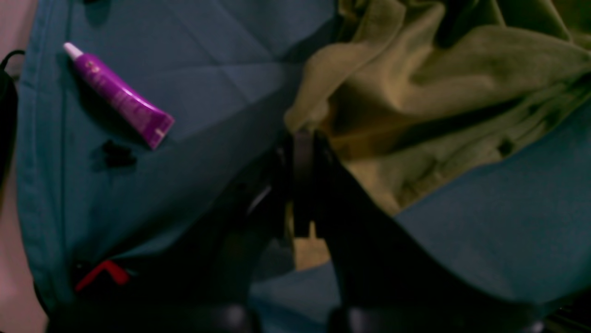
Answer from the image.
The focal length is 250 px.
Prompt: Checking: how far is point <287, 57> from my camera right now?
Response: Approximately 167 mm.

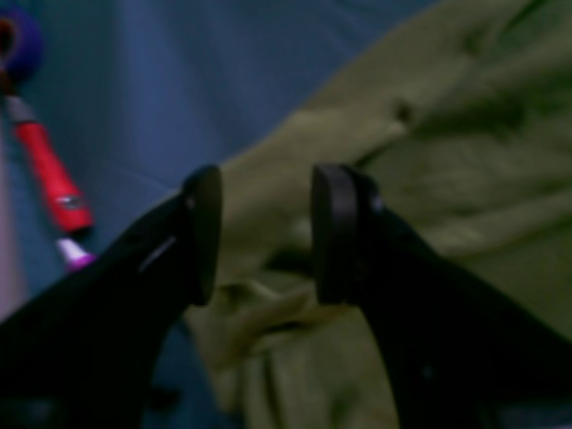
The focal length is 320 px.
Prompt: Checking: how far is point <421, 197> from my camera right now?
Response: Approximately 163 mm.

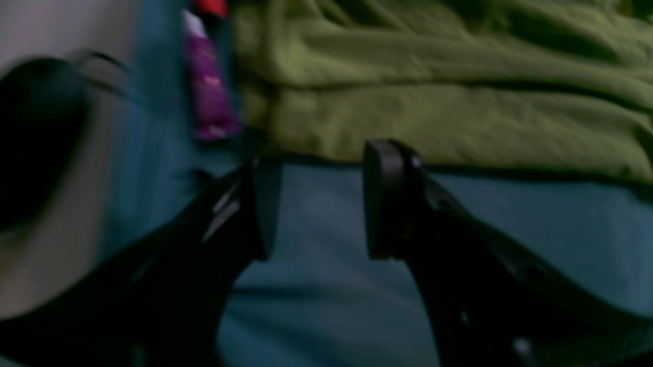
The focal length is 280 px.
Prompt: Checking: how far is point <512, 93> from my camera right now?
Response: Approximately 226 mm.

